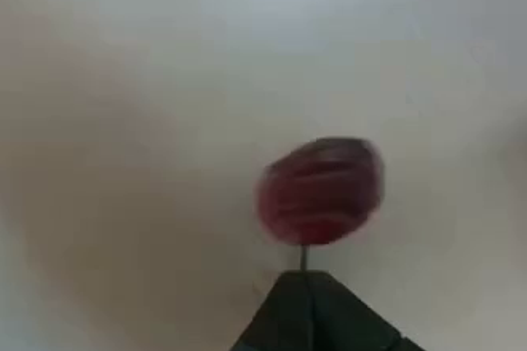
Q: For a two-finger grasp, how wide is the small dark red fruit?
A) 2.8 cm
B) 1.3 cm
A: A) 2.8 cm
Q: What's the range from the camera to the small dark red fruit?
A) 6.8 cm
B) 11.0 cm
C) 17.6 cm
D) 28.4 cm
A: B) 11.0 cm
